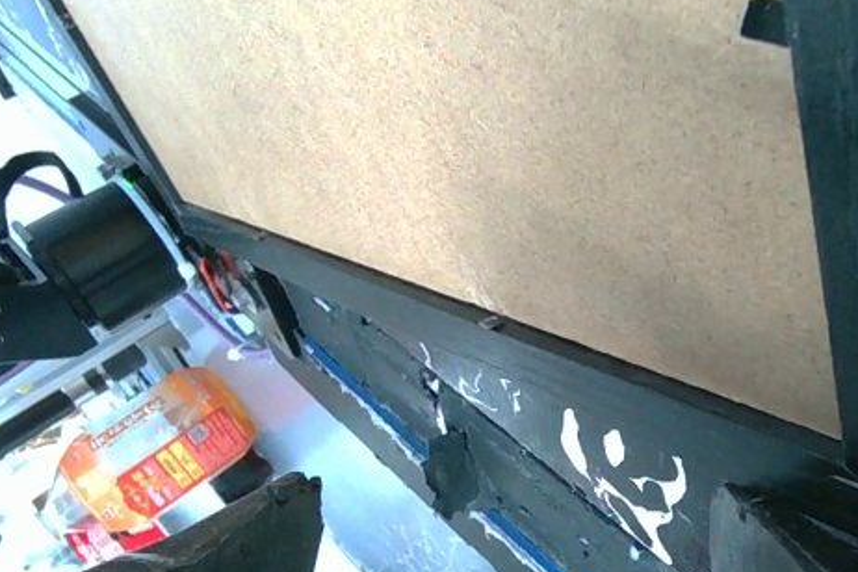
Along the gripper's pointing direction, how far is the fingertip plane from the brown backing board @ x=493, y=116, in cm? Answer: 4.2
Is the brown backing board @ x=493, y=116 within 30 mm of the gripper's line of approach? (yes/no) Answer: no
